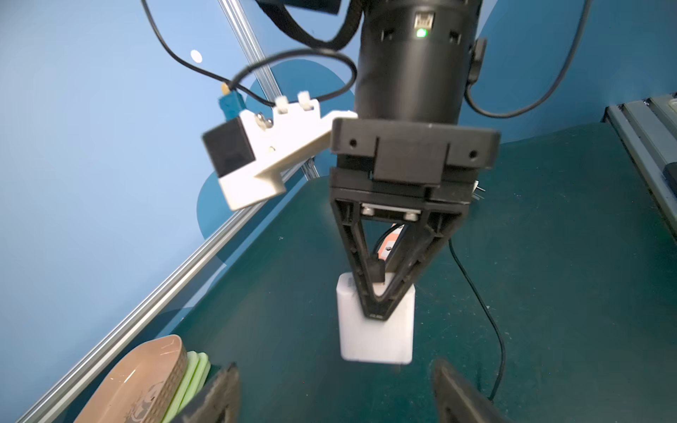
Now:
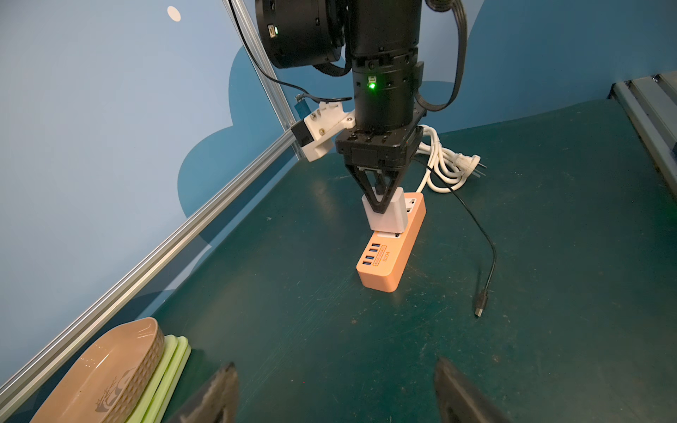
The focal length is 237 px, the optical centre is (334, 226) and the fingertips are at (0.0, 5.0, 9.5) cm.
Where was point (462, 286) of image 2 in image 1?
[465, 304]
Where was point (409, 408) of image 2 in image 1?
[418, 420]
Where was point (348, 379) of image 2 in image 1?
[360, 393]
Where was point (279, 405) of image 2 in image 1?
[295, 418]
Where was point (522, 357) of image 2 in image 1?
[523, 372]
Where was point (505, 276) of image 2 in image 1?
[506, 295]
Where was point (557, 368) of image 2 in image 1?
[556, 383]
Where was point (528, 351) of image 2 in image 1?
[529, 366]
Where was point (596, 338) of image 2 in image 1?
[593, 354]
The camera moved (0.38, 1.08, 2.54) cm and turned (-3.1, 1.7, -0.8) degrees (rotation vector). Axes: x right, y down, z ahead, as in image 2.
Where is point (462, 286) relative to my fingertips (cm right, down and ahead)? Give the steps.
In image 1: (465, 304)
Lens distortion: small
With the camera's turn undone = (465, 304) rotated by (3.1, -1.7, 0.8) degrees = (453, 291)
Parallax in x = 453 − 462 = -9 px, too small to triangulate
Depth ≈ 26.3 cm
Right of the camera ≈ 14.1 cm
Down from the camera ≈ 6.1 cm
From the fingertips = (right, down, depth) − fingertips = (14.1, 6.1, 26.3) − (0.0, 5.0, 9.5) = (14.1, 1.1, 16.8) cm
Would the fingertips close on that exact spot? no
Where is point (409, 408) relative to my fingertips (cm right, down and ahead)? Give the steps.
In image 1: (418, 420)
Lens distortion: small
With the camera's turn undone = (418, 420) rotated by (3.1, -1.7, 0.8) degrees = (404, 399)
Parallax in y = 399 − 408 = -9 px, too small to triangulate
Depth ≈ 20.6 cm
Right of the camera ≈ 6.5 cm
Down from the camera ≈ 14.7 cm
From the fingertips = (right, down, depth) − fingertips = (6.5, 14.7, 20.6) − (0.0, 5.0, 9.5) = (6.5, 9.7, 11.1) cm
Would the fingertips close on that exact spot? no
